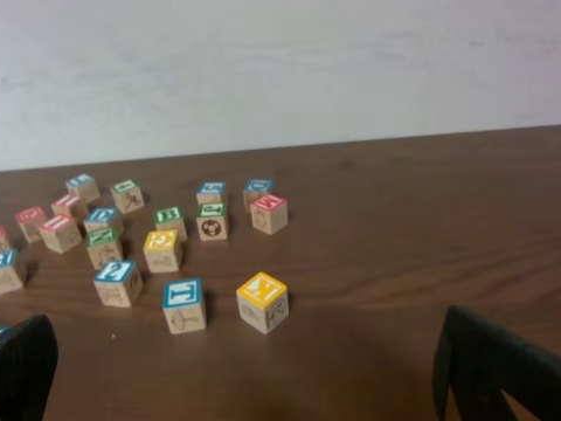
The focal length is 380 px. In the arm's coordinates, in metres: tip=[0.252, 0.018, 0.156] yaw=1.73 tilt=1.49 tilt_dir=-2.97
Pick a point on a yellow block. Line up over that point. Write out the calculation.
Yellow block: pixel (263, 288)
Going straight down, the gripper lands: below the image
Offset right in the image ≈ 0.001 m
Offset up in the image ≈ 0.166 m
Image right, in the arm's axes = (cos(yaw), sin(yaw)) = (cos(1.73), sin(1.73)) = (-0.159, 0.987)
Image up, in the arm's axes = (-sin(yaw), cos(yaw)) = (-0.987, -0.159)
Move = offset right × image right + offset up × image up = 0.001 × (-0.159, 0.987) + 0.166 × (-0.987, -0.159) = (-0.164, -0.025) m
Goal = tip + move = (0.252, 0.018) + (-0.164, -0.025) = (0.088, -0.007) m
Length of the move = √((-0.164)² + (-0.025)²) = 0.166 m
Lined up already (within 0.02 m)? 0.166 ≥ 0.02, so no
